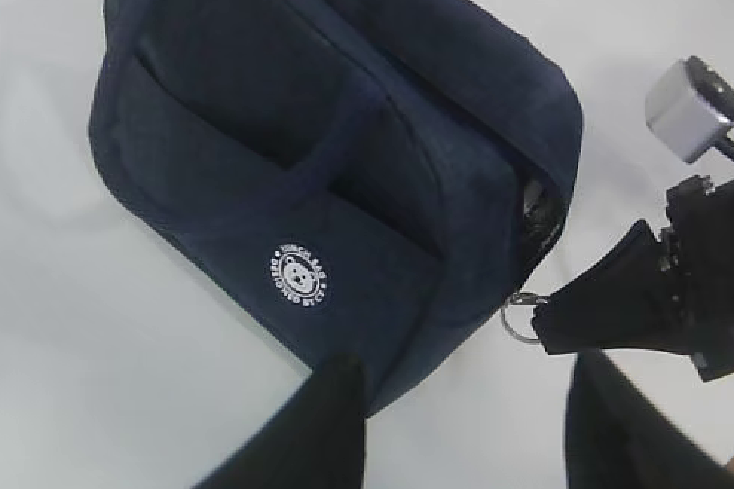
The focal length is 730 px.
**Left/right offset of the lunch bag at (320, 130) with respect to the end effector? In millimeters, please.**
About 58 millimeters left.

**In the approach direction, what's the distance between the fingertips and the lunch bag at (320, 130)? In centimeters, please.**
19.1 centimeters from the fingertips.

